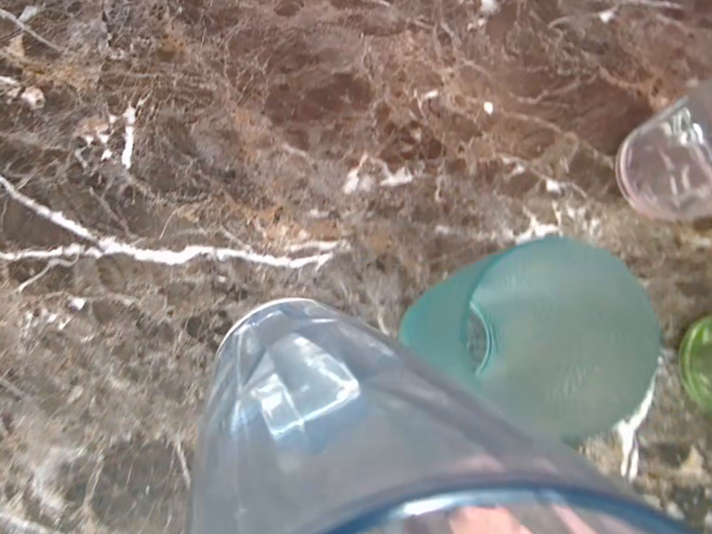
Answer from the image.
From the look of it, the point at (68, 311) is 313mm from the camera.
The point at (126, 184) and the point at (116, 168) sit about 13mm from each other.
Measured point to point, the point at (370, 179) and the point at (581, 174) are 132mm apart.
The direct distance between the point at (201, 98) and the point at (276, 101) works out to 50mm.
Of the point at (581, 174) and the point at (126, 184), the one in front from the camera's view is the point at (126, 184).
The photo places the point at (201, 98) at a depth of 353mm.
